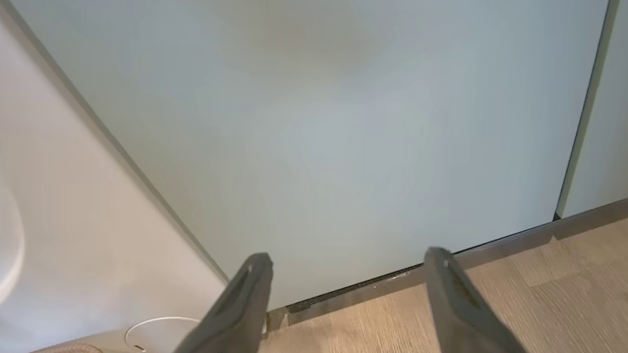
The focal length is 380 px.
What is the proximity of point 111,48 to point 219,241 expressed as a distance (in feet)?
0.65

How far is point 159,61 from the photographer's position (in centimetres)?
27.1

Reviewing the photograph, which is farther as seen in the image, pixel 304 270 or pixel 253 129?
pixel 304 270

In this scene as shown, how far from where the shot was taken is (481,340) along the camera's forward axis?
0.07m

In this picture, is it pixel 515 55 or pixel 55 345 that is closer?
pixel 515 55

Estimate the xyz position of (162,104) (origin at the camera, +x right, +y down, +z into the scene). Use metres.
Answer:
(-0.111, -0.052, 0.290)

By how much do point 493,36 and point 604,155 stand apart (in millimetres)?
240

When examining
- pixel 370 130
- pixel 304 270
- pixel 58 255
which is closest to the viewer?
pixel 370 130

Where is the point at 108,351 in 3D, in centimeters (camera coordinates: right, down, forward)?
(-27.0, 22.9, 48.5)

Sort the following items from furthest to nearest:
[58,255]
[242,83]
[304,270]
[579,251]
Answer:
[579,251]
[304,270]
[58,255]
[242,83]

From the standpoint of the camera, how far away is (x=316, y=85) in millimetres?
299

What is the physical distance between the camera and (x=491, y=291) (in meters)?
0.50

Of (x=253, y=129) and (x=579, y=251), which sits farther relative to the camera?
(x=579, y=251)

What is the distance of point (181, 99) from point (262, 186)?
0.10 metres

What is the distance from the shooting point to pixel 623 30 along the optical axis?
30.8cm

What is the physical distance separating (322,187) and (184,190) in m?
0.13

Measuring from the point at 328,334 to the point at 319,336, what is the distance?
0.01 m

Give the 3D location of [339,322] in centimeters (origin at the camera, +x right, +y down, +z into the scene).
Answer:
(3.8, 21.8, 53.2)

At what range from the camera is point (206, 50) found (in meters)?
0.27

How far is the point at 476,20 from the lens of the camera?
0.29 m

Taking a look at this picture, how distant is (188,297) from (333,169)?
24.0 centimetres

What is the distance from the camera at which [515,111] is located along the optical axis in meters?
0.34

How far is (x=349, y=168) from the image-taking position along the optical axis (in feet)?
1.17
